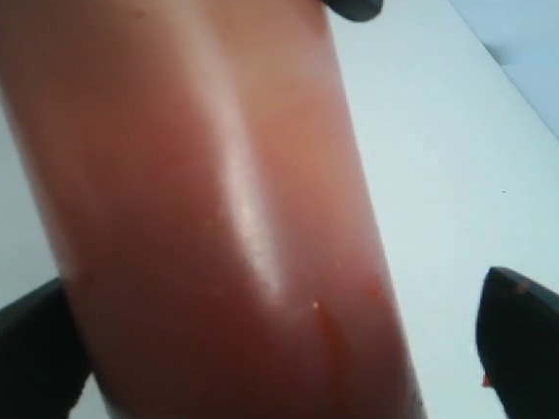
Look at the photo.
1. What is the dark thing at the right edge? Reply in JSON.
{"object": "gripper finger"}
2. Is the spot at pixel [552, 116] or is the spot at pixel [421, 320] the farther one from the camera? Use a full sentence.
Given the spot at pixel [552, 116] and the spot at pixel [421, 320], the farther one from the lens is the spot at pixel [552, 116].
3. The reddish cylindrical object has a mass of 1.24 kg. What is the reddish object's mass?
The reddish object's mass is 1.24 kg.
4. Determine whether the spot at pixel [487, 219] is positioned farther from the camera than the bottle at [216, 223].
Yes.
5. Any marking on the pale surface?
The pale surface looks mostly plain, with a few tiny dark specks.
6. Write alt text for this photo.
A blurry close-up of a shiny reddish cylindrical object over a pale surface, with dark shapes at the edges.
